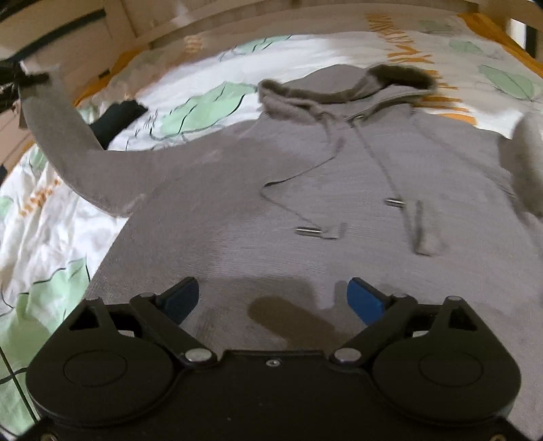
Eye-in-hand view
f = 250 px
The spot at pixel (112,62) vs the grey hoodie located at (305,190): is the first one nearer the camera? no
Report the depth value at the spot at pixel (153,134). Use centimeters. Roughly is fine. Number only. 45
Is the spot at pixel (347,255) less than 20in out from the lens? yes
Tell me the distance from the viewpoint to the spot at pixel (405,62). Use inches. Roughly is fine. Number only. 15
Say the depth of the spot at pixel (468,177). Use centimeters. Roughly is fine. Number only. 19
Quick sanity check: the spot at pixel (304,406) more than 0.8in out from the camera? yes
